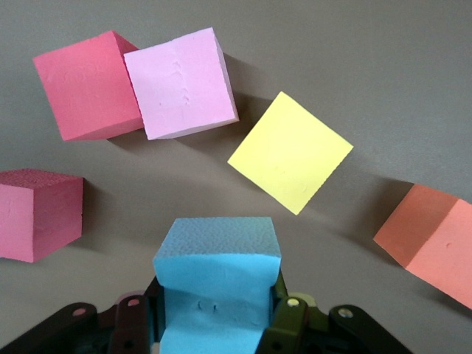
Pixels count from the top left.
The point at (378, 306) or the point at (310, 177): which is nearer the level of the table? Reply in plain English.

Of the point at (378, 306) and the point at (310, 177), the point at (378, 306) is lower.

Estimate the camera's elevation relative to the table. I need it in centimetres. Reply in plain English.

The camera is 25.6 cm above the table.

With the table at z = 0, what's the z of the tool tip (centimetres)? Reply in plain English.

To bring its tips level with the table, the hand must descend 10.5 cm.

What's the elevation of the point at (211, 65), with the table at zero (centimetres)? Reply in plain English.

Relative to the table, the height of the point at (211, 65) is 6.0 cm.

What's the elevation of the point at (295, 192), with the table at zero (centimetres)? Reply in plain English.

The point at (295, 192) is 6.1 cm above the table.

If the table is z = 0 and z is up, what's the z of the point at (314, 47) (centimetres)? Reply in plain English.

Relative to the table, the height of the point at (314, 47) is 0.0 cm.

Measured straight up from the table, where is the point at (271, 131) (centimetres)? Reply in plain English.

Relative to the table, the height of the point at (271, 131) is 6.1 cm.

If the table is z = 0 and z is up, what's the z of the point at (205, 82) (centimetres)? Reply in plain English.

Relative to the table, the height of the point at (205, 82) is 6.0 cm.

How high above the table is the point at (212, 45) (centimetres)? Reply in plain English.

Measured up from the table, the point at (212, 45) is at 6.0 cm.

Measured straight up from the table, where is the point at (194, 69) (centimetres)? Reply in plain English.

Measured up from the table, the point at (194, 69) is at 6.0 cm.

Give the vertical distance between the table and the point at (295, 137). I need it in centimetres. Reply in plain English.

Relative to the table, the height of the point at (295, 137) is 6.1 cm.

